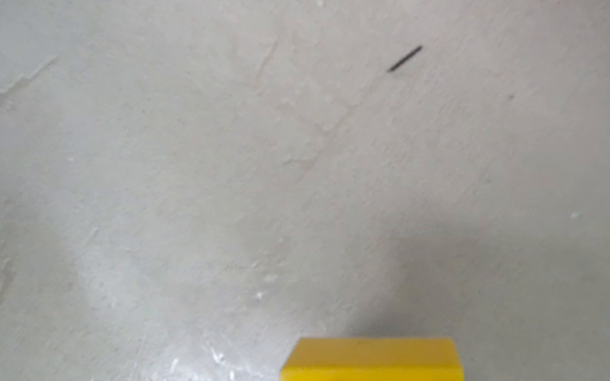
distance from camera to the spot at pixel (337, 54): 0.146 m
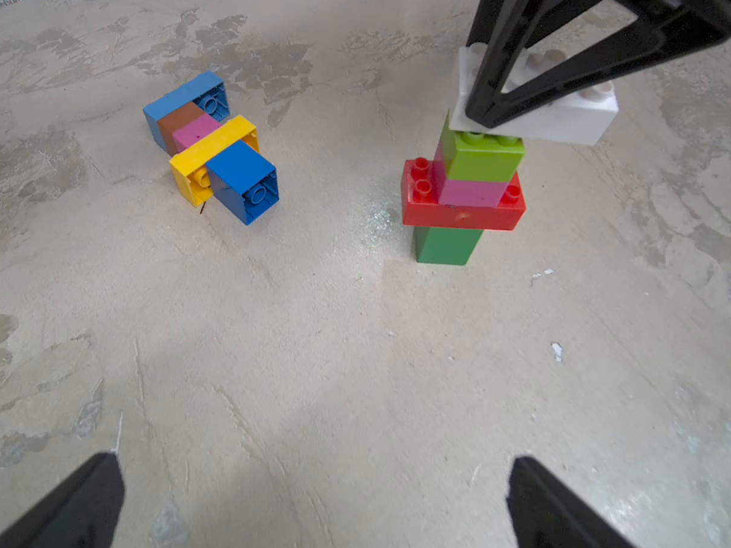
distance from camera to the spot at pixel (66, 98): 0.313 m
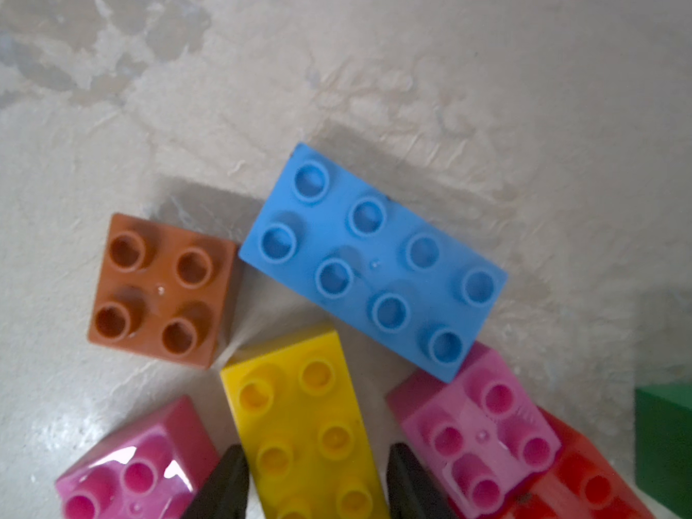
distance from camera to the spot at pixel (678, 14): 0.122 m
